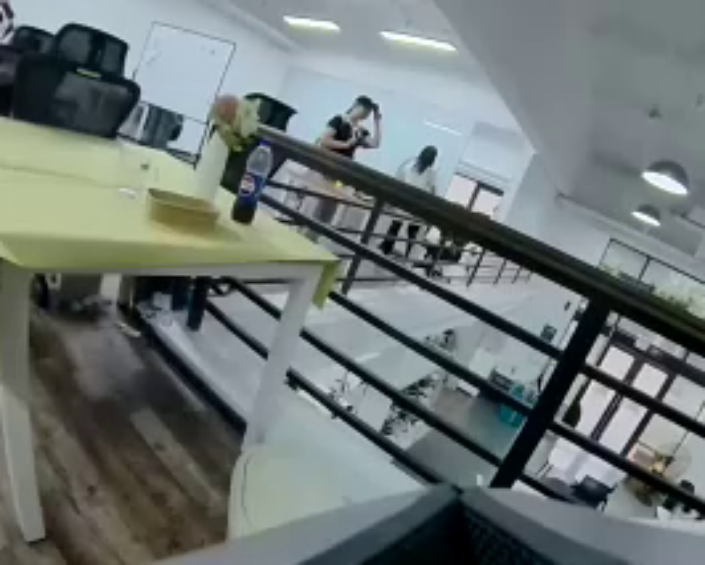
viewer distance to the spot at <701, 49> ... 2.42 metres
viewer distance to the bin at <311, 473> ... 0.81 metres
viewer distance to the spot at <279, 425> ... 1.38 metres
